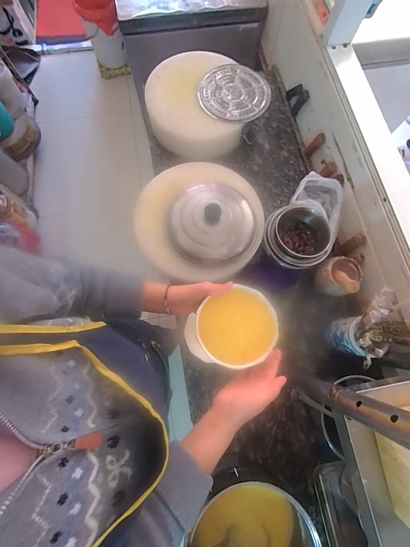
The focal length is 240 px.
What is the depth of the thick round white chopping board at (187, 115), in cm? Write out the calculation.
Edges: (194, 51), (194, 160)
Physical size: about 40.1 cm
Apparent size = 160 - 51 = 109 px
Depth = focal length * physical size / apparent size = 240 * 40.1 / 109 = 88.3 cm
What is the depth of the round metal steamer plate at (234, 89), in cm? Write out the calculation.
Edges: (197, 93), (271, 93)
Physical size: about 25.2 cm
Apparent size = 271 - 197 = 74 px
Depth = focal length * physical size / apparent size = 240 * 25.2 / 74 = 81.7 cm
